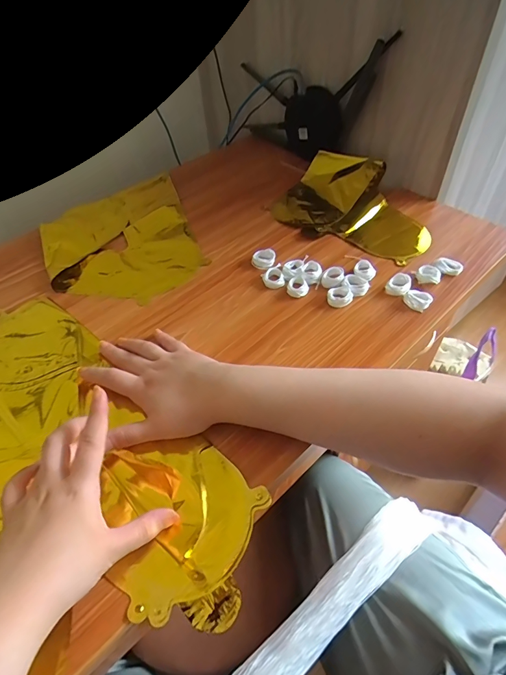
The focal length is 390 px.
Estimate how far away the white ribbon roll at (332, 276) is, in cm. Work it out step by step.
Opposite edges: (320, 278), (344, 278)
Actual span ≈ 3.1 cm
Span in pixels = 344 − 320 = 24 px
Distance = focal length × actual span / span in pixels = 390 × 3.1 / 24 = 50.4 cm
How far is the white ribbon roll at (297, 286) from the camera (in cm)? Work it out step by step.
Opposite edges: (297, 275), (297, 298)
Actual span ≈ 3.0 cm
Span in pixels = 298 − 275 = 23 px
Distance = focal length × actual span / span in pixels = 390 × 3.0 / 23 = 50.9 cm
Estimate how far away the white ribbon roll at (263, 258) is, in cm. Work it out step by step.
Opposite edges: (250, 259), (275, 259)
Actual span ≈ 3.4 cm
Span in pixels = 275 − 250 = 25 px
Distance = focal length × actual span / span in pixels = 390 × 3.4 / 25 = 53.0 cm
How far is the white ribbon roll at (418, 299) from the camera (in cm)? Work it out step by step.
Opposite edges: (407, 292), (428, 307)
Actual span ≈ 3.2 cm
Span in pixels = √((428 − 407)² + (307 − 292)²) = 26 px
Distance = focal length × actual span / span in pixels = 390 × 3.2 / 26 = 48.0 cm
